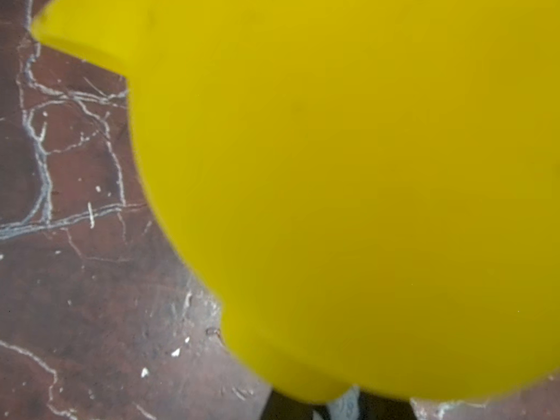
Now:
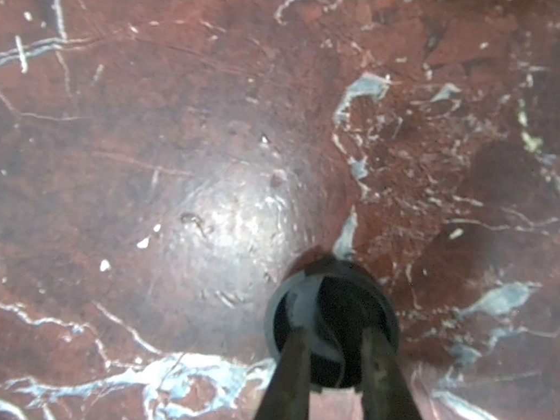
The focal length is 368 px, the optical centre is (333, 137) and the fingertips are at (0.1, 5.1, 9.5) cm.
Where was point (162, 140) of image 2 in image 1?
[193, 273]
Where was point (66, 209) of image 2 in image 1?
[116, 329]
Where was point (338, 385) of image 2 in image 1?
out of view
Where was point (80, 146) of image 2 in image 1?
[131, 280]
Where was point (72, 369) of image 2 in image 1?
out of view
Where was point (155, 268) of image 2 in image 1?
[184, 372]
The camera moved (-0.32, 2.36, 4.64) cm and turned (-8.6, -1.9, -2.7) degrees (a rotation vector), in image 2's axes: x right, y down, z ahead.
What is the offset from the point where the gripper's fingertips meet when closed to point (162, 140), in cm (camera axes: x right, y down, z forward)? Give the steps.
In image 1: (193, 273)
Lens distortion: small, but non-square pixels can throw off triangulation
Depth ≈ 10.2 cm
Right of the camera = (x - centre x) × depth / focal length = (162 - 333) × 10.2 / 368 = -4.7 cm
Down from the camera = (y - centre y) × depth / focal length = (140 - 137) × 10.2 / 368 = 0.1 cm
Offset = (right, down, depth) - fingertips = (-4.7, 0.1, 10.2) - (0.1, 5.1, 9.5) = (-4.8, -5.0, 0.7) cm
Between the fingers? no
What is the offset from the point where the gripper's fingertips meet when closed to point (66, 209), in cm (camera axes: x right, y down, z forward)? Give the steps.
In image 1: (116, 329)
Lens distortion: small
Without the rotation = (116, 329) rotated by (8.6, 1.9, 2.7) degrees = (138, 252)
Shift in x = 138 - 66 = 72 px
Pixels from centre = 138 - 333 = -195 px
Depth = (focal length × move right - pixels from centre × move ahead) / shift = (368 × (-0.32) - (-195) × 4.64) / 72 = (-117.76 - (-904.8)) / 72 = 787.04 / 72 = 10.9 cm
Right of the camera = (x - centre x) × depth / focal length = (66 - 333) × 10.9 / 368 = -7.9 cm
Down from the camera = (y - centre y) × depth / focal length = (209 - 137) × 10.9 / 368 = 2.1 cm
Offset = (right, down, depth) - fingertips = (-7.9, 2.1, 10.9) - (0.1, 5.1, 9.5) = (-8.0, -3.0, 1.4) cm
Between the fingers? no
